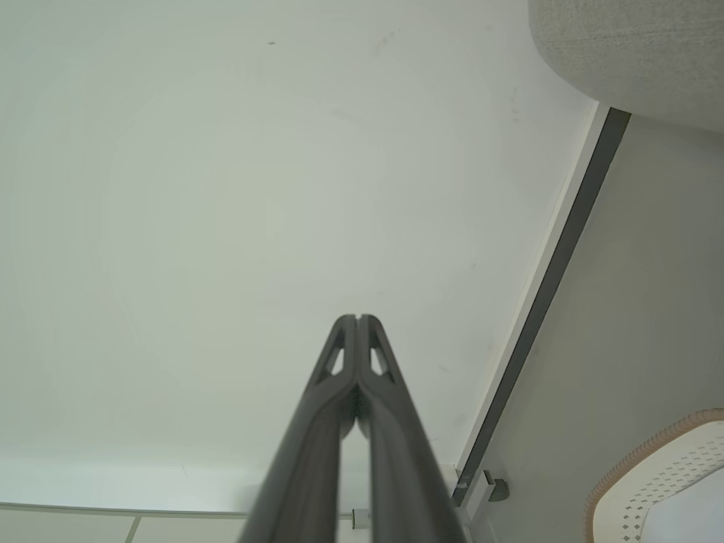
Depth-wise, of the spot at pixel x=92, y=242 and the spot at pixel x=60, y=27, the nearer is the spot at pixel x=60, y=27.
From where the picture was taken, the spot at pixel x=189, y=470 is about 99.9 centimetres away.
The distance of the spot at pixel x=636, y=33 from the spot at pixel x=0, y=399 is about 127.4 centimetres.
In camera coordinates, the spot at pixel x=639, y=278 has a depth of 59.0 centimetres.
